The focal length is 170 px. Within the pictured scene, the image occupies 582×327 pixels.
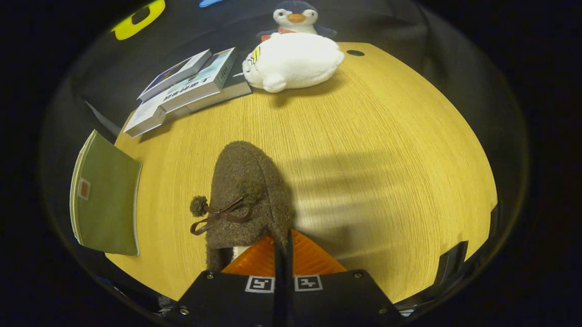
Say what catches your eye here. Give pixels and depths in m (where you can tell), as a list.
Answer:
- green flat book (105, 197)
- white plush seal (292, 60): 0.220 m
- penguin toy (296, 15)
- brown fuzzy shoe (247, 181)
- wooden table (386, 131): 0.218 m

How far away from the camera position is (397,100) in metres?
0.240

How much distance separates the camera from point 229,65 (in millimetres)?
320

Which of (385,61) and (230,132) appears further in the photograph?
(385,61)

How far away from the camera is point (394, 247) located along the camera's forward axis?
0.151 meters

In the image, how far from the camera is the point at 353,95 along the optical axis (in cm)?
25.7

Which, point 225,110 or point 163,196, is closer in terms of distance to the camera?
point 163,196

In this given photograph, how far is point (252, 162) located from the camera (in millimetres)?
165

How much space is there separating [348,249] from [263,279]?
0.447 ft

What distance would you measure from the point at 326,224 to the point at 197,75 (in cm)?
42.7

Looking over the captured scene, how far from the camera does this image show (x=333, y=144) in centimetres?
22.4

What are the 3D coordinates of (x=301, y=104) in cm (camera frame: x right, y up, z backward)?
(1.8, 11.6, -26.8)

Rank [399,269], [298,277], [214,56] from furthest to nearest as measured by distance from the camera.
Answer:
[214,56], [399,269], [298,277]

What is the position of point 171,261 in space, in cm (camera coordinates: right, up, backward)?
(-20.6, -19.4, -17.9)

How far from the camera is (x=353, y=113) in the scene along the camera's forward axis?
0.240 m

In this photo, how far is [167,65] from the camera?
430 millimetres

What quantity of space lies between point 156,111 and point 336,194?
41.0cm

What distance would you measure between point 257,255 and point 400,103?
1.088ft
